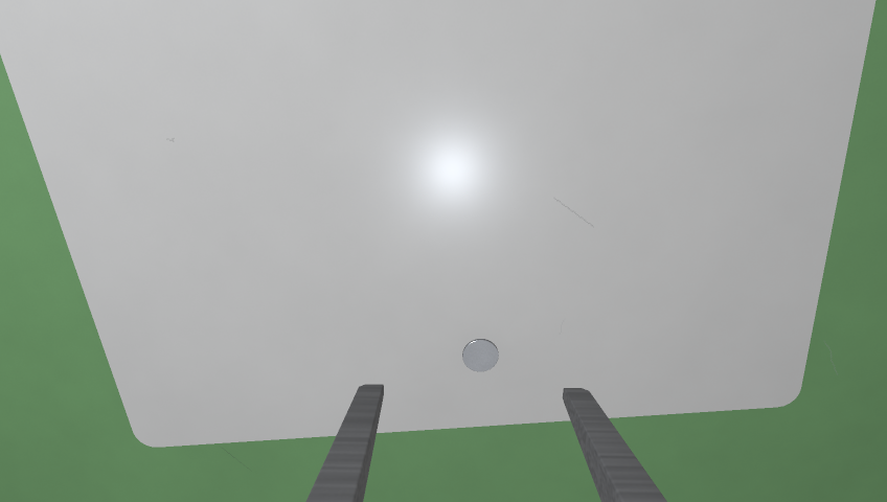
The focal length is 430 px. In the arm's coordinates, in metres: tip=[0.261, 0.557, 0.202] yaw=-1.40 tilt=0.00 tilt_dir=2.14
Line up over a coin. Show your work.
Coin: pixel (480, 355)
Spot straight below the gripper: (459, 258)
Error right in the picture ~ 0.014 m
Error up in the picture ~ -0.057 m
Picture right, in the arm's axes = (cos(yaw), sin(yaw)) = (cos(-1.40), sin(-1.40)) = (0.170, -0.985)
Picture up, in the arm's axes = (-sin(yaw), cos(yaw)) = (0.985, 0.170)
Move = error right * picture right + error up * picture up = 0.014 * (0.170, -0.985) + (-0.057) * (0.985, 0.170) = (-0.054, -0.023) m
Goal = tip + move = (0.261, 0.557) + (-0.054, -0.023) = (0.207, 0.534) m
Length of the move = sqrt((-0.054)**2 + (-0.023)**2) = 0.059 m
Lined up before moving (within 0.02 m)? 0.059 >= 0.02, so no
